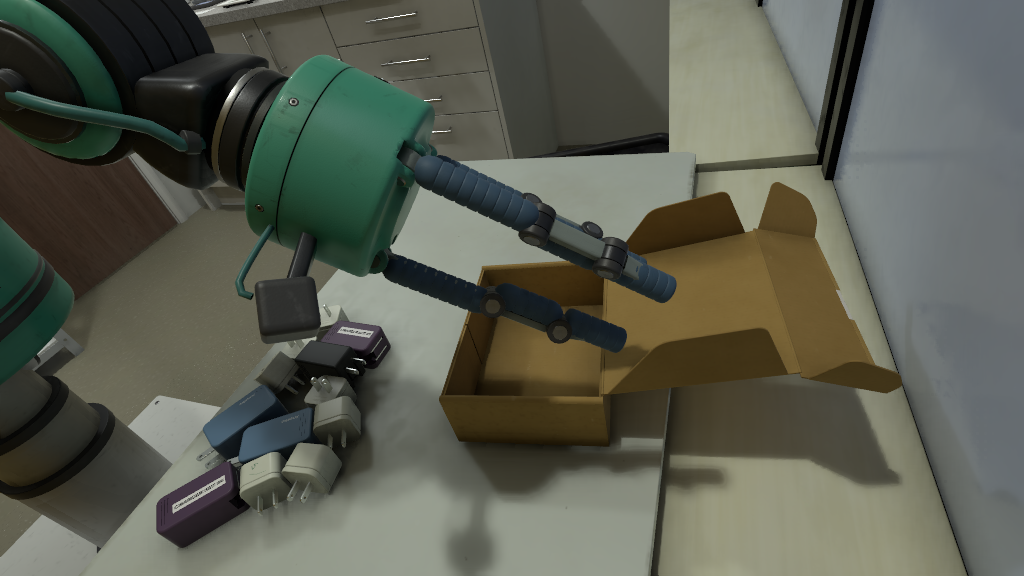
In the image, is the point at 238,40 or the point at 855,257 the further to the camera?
the point at 238,40

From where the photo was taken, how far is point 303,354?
1.668 feet

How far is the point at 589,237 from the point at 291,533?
34.9cm

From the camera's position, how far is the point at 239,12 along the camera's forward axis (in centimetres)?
185.4

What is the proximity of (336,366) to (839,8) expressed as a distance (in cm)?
74.8

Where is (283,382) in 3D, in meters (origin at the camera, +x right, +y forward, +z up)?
(-0.231, 0.507, -0.096)

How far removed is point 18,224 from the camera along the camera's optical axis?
2107 millimetres

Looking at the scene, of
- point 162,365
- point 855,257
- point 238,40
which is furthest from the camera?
point 238,40

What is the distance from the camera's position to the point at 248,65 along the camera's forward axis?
24.8 cm

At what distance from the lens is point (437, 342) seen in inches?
21.25

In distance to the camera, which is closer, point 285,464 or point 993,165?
point 993,165

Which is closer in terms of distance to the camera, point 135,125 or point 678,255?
point 135,125

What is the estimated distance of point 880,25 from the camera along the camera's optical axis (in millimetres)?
503

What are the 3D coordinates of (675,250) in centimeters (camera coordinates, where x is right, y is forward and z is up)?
(15.0, 46.0, 3.4)

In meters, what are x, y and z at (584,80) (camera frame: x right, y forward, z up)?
(0.326, 2.253, 0.932)

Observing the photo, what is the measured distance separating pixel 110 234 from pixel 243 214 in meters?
0.58

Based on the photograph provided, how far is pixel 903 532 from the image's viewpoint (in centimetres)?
34.3

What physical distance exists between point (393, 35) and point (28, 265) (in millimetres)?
1423

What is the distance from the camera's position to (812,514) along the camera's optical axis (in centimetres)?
36.3

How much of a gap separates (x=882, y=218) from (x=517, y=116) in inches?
64.59

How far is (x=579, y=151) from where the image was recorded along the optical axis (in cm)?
150.7

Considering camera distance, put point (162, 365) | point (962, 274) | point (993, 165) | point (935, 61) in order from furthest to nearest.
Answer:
point (162, 365)
point (935, 61)
point (962, 274)
point (993, 165)

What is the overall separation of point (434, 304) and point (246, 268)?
370 millimetres
